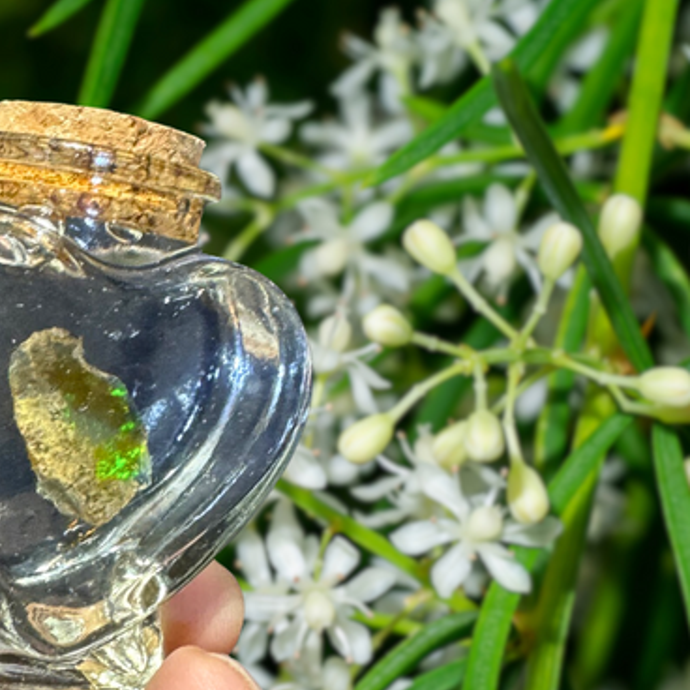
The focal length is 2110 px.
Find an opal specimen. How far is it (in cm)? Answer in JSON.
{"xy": [77, 428], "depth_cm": 19.2}
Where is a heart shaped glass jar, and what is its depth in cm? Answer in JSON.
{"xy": [59, 411], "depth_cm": 19.2}
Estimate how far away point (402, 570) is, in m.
0.23
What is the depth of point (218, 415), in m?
0.19
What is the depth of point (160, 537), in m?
0.20
